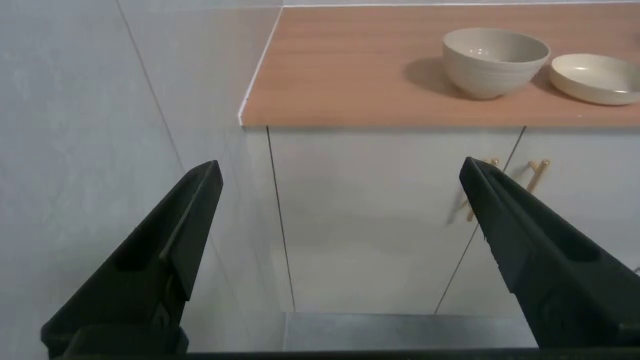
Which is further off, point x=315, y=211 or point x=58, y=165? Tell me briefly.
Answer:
Point x=315, y=211, by depth.
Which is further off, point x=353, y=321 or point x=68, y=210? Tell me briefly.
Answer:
Point x=353, y=321, by depth.
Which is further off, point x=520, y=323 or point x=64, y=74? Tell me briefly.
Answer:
Point x=520, y=323, by depth.
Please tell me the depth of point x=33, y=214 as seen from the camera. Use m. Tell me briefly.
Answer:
Roughly 0.147 m.
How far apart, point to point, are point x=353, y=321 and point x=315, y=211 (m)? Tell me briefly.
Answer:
About 0.549 m, straight-line.
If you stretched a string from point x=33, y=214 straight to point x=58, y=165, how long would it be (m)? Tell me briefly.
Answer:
approx 0.027 m
